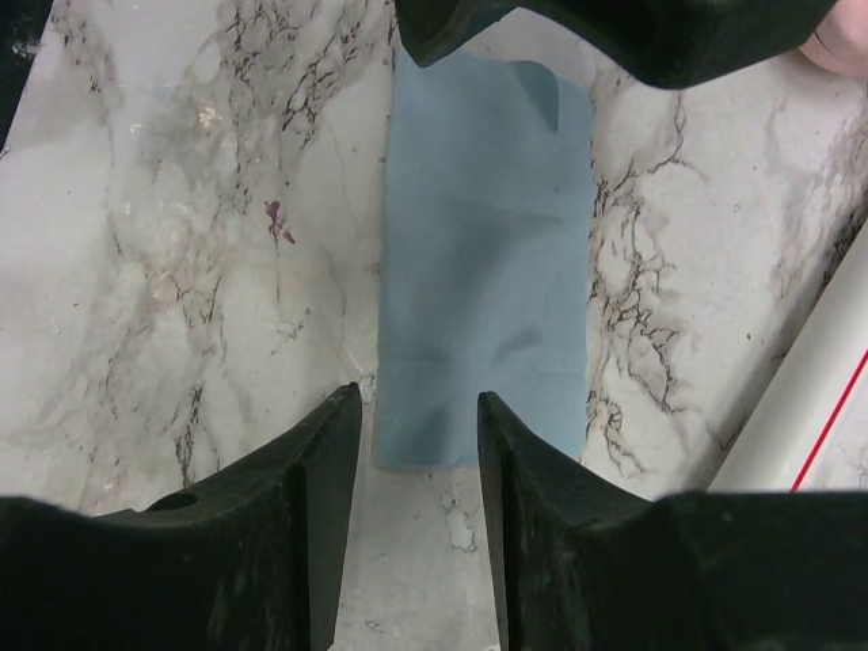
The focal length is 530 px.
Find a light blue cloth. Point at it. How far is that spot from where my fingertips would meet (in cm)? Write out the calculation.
Where the fingertips would meet: at (417, 399), depth: about 14.9 cm
Light blue cloth: at (490, 182), depth: about 18.2 cm
Forward = object depth - fingertip depth = 18.2 - 14.9 = 3.3 cm
Right of the fingertips: about 2.4 cm
Down from the fingertips: about -7.0 cm
Distance = sqrt(forward^2 + right^2 + down^2) = sqrt(3.3^2 + 2.4^2 + (-7.0)^2) = 8.1 cm
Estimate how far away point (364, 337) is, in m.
0.167
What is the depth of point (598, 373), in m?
0.187
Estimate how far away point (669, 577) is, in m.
0.032
